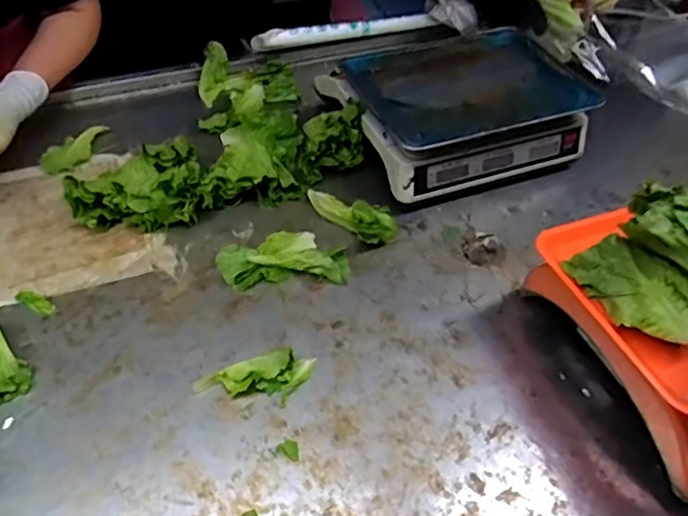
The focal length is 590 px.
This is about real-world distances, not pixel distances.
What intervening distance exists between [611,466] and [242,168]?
57.7 cm

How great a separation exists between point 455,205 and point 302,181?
220 mm

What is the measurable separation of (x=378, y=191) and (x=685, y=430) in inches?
19.25

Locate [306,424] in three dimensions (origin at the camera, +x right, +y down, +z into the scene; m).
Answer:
(-0.038, 0.172, 0.615)

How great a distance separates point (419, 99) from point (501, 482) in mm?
535

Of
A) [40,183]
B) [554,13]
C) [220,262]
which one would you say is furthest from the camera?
[554,13]

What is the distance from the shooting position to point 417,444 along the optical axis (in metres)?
0.606

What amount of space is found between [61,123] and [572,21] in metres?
0.941

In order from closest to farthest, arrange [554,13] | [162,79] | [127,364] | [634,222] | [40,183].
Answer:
1. [634,222]
2. [127,364]
3. [40,183]
4. [162,79]
5. [554,13]

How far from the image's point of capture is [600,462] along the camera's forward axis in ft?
2.026

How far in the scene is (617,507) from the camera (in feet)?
1.925

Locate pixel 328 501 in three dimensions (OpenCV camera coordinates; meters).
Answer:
(-0.015, 0.230, 0.560)

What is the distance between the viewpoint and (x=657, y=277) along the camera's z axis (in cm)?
56.3

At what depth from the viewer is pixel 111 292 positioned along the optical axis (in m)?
0.718

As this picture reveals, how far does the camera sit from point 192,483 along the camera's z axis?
22.22 inches

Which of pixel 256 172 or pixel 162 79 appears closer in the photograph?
pixel 256 172

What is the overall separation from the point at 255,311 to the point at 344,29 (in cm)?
63.7

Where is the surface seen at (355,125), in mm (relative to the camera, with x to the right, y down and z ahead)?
(17, -193, 861)

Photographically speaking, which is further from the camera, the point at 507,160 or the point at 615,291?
the point at 507,160

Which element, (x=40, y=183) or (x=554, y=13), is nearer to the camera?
(x=40, y=183)

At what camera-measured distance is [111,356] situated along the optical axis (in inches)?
25.79

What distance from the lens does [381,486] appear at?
0.573 metres

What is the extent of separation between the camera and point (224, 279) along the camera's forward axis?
737 millimetres
